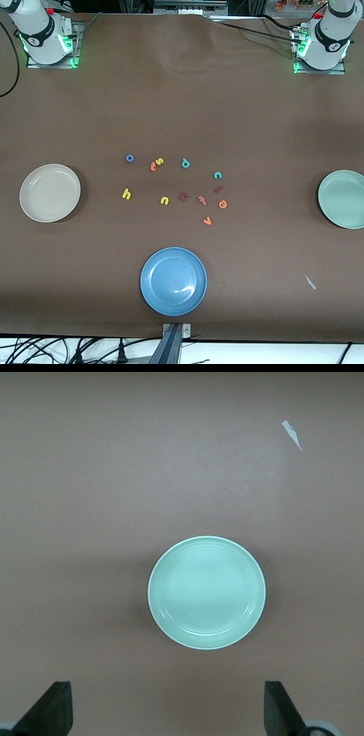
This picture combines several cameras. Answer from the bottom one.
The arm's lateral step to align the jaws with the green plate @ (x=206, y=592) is 4 centimeters right.
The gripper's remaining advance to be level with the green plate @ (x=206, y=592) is 40 centimeters.
